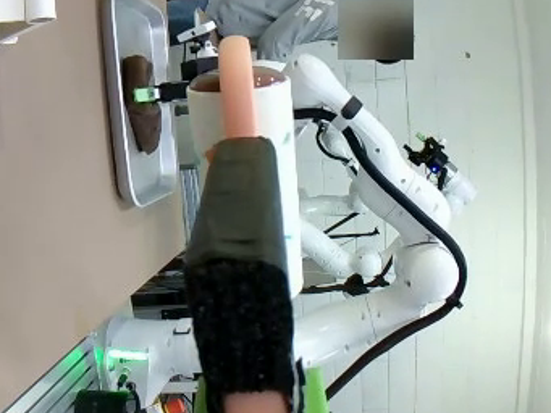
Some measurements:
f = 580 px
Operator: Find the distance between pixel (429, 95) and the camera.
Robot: 4.06 m
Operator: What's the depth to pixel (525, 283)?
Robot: 4.01 m
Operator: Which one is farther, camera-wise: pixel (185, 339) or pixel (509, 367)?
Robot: pixel (509, 367)
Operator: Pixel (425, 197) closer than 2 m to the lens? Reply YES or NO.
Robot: YES
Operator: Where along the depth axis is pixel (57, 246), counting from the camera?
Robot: 0.65 m
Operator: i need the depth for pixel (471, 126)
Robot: 4.00 m
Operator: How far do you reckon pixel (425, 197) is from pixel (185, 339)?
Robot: 0.54 m
